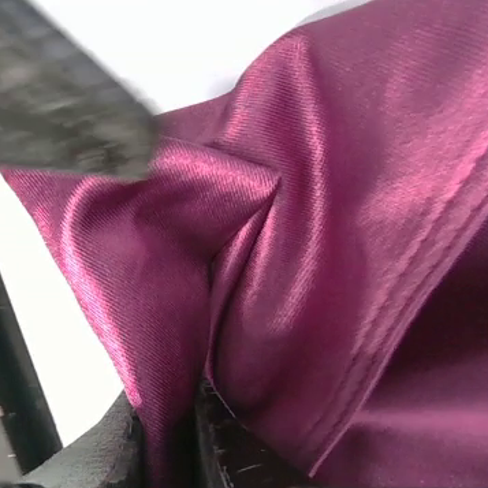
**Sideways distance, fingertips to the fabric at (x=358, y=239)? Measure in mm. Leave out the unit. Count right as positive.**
37

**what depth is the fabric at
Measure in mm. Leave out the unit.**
104

